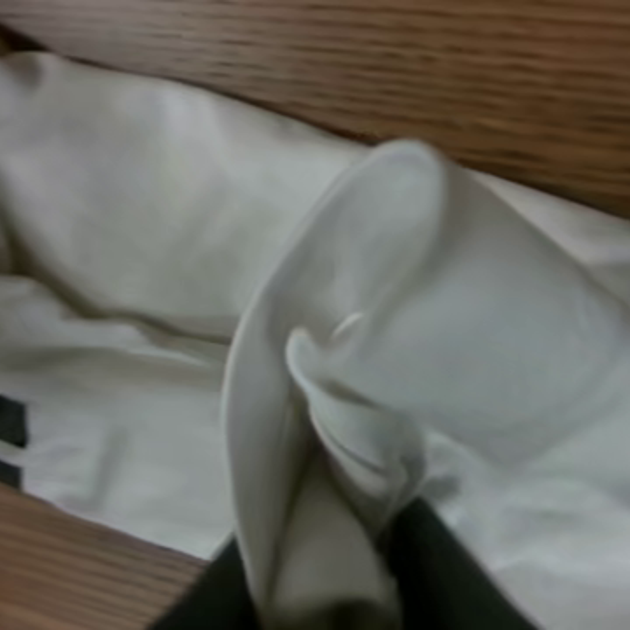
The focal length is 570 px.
Right now, the white cloth at pixel (538,364) is 5 cm from the gripper tips.
